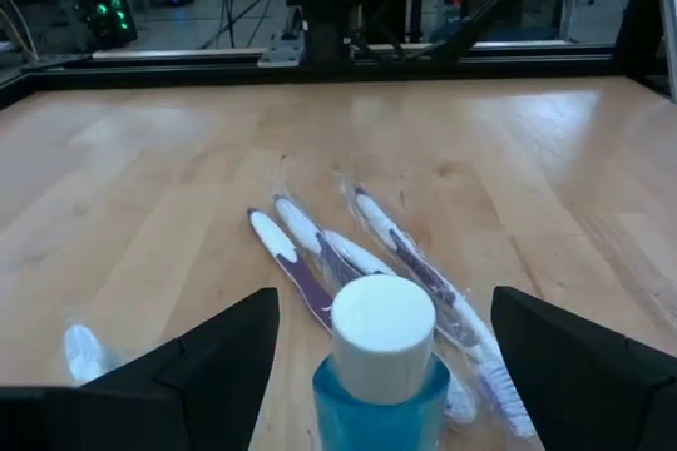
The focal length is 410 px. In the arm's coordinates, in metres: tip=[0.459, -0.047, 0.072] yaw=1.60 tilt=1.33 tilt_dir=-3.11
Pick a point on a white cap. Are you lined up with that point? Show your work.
White cap: pixel (380, 357)
Going straight down, the gripper lands at: (377, 447)
Offset right in the image ≈ -0.003 m
Offset up in the image ≈ -0.027 m, ignoring height (the point only appears above the landing spot because of the viewpoint)
Image right, in the arm's axes = (cos(yaw), sin(yaw)) = (cos(1.60), sin(1.60)) = (-0.029, 1.000)
Image up, in the arm's axes = (-sin(yaw), cos(yaw)) = (-1.000, -0.029)
Move = offset right · image right + offset up · image up = -0.003 · (-0.029, 1.000) + (-0.027) · (-1.000, -0.029) = (0.027, -0.002) m
Goal = tip + move = (0.459, -0.047) + (0.027, -0.002) = (0.486, -0.049) m
Distance to move = √(0.027² + (-0.002)²) = 0.027 m
Lined up (within 0.02 m)? 0.027 ≥ 0.02, so no
